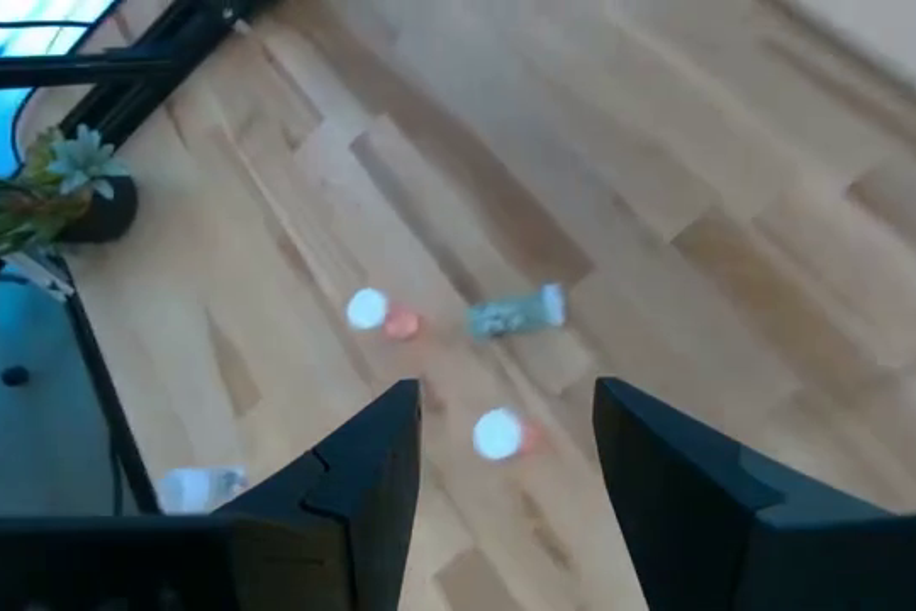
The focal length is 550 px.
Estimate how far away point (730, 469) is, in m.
0.068
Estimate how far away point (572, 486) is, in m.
0.351
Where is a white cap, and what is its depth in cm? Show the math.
Position in the image: (496, 433)
Edge pixels: (498, 408), (498, 459)
Size in pixels = 459 - 408 = 51 px
Real size ≈ 2.8 cm
Distance from the camera = focal length · real size / size in pixels = 550 · 2.8 / 51 = 30.2 cm
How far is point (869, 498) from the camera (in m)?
0.297
